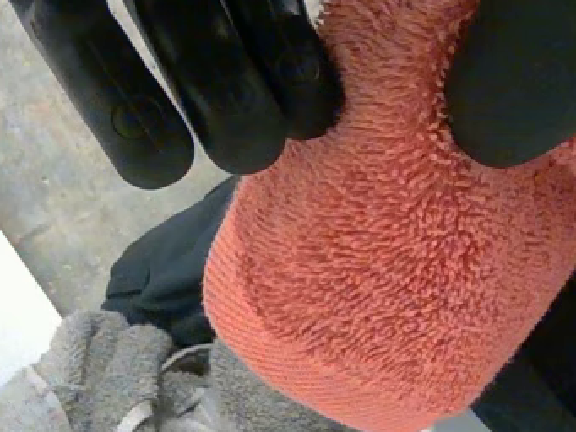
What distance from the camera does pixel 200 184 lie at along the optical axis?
0.639 metres

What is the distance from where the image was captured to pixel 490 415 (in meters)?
0.286

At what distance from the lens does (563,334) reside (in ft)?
0.892

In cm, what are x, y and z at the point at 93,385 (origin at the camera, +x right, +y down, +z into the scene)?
(-10.3, 9.0, 36.3)

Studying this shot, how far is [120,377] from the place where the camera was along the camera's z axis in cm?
34.9

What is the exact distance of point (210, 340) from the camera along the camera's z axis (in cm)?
40.4

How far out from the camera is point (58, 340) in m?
0.399

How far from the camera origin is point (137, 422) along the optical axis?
31.8cm

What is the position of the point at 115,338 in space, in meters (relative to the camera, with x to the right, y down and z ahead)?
(-0.103, 0.073, 0.407)

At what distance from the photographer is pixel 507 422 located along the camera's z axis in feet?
0.901

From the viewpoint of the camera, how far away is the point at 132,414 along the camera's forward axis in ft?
1.052
